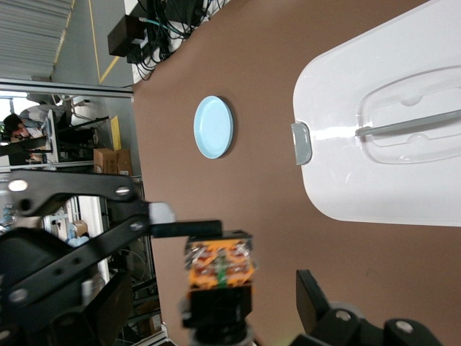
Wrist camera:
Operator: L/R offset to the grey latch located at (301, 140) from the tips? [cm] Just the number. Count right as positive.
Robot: 11.8
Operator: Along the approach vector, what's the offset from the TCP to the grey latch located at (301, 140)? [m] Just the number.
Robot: 0.270
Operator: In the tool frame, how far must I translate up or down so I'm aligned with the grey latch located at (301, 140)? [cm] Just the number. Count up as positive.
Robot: 8.0
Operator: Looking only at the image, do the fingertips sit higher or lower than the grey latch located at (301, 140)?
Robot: lower
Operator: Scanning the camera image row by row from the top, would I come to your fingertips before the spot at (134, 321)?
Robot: yes
